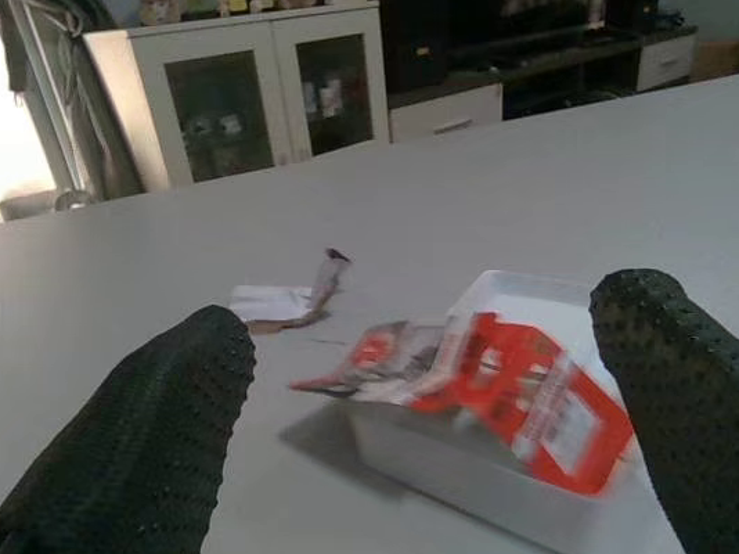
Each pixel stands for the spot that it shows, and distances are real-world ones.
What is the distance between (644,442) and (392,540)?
14.8 centimetres

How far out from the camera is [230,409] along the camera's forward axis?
92 mm

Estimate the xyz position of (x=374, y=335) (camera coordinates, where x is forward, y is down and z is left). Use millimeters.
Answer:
(294, 31, -3)

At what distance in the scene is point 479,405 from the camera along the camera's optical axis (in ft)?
0.675

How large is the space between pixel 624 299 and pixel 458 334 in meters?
0.166

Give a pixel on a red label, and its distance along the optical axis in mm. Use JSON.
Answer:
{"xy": [503, 403], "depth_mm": 208}

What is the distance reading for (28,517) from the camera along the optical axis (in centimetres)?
5.6

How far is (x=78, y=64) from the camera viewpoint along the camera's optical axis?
1.451 m

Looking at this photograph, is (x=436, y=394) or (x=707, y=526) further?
(x=436, y=394)

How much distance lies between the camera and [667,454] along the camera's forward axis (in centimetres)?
7.9

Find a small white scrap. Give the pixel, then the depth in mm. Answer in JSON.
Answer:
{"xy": [273, 302], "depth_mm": 378}

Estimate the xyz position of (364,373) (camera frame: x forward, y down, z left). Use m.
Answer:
(0.266, 0.046, 0.002)

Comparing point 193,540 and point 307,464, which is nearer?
point 193,540

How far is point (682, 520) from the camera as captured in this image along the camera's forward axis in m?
0.074

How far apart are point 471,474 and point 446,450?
0.014 metres

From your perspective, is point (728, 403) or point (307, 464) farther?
point (307, 464)

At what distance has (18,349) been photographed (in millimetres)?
368

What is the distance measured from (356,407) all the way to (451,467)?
0.150ft

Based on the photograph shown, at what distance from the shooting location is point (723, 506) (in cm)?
6.7
